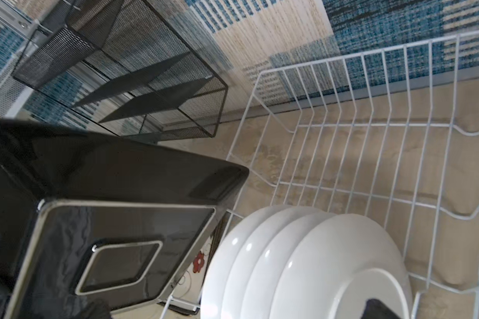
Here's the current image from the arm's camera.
Would cropping away the right half of this picture keep the part of the round white plate at (346, 260) in view?
Answer: No
Which way should the round white plate at (346, 260) slide to reach the farther side edge of the photo, right or left?
Answer: Left
